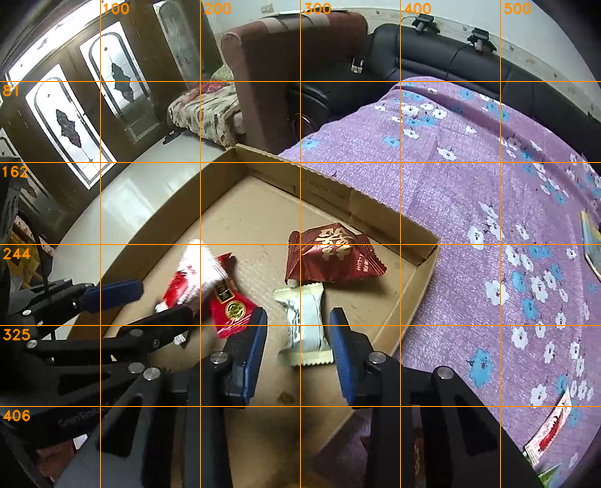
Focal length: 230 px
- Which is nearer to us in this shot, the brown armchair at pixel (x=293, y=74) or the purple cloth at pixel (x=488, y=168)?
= purple cloth
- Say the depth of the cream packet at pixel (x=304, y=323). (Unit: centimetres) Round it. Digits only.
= 13
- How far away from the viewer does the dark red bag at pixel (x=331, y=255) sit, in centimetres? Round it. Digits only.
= 14
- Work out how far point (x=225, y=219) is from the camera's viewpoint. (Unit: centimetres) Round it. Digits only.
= 20
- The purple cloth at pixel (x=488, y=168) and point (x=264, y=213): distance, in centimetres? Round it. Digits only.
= 28
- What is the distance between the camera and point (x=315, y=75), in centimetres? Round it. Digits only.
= 95
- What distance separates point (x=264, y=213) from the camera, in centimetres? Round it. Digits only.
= 20
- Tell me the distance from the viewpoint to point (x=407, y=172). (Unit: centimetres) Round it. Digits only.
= 21
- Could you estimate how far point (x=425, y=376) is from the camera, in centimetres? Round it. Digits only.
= 7
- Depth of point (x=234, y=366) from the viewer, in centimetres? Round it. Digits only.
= 7
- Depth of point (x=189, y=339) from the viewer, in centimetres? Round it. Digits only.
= 15
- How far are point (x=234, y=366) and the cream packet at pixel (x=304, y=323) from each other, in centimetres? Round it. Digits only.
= 6
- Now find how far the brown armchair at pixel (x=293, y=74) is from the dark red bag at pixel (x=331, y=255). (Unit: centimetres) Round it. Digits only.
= 121
